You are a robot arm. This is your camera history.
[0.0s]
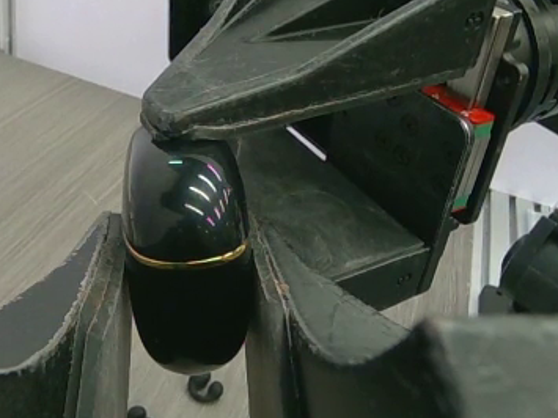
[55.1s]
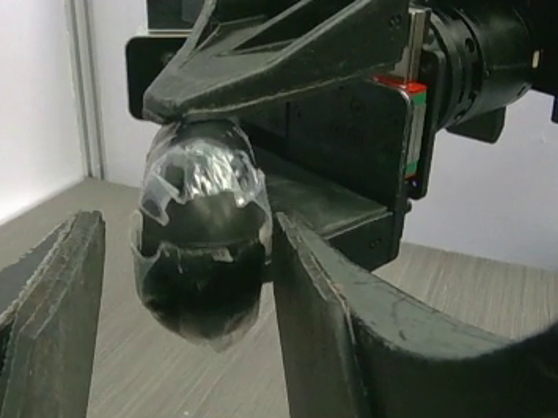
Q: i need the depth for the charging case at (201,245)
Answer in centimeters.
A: 10.8 centimetres
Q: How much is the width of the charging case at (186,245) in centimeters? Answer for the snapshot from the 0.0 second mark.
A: 2.2 centimetres
